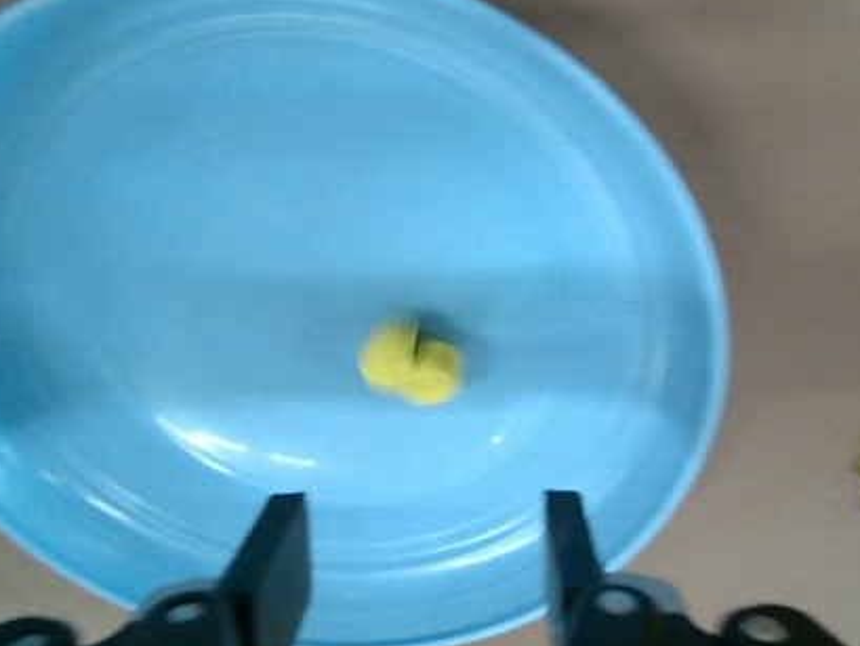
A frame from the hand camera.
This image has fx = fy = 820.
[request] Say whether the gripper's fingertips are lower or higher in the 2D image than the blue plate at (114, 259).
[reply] lower
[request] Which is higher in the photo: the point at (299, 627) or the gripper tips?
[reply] the gripper tips
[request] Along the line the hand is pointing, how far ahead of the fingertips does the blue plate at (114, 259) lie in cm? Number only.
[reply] 4
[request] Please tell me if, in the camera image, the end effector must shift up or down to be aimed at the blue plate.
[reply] up
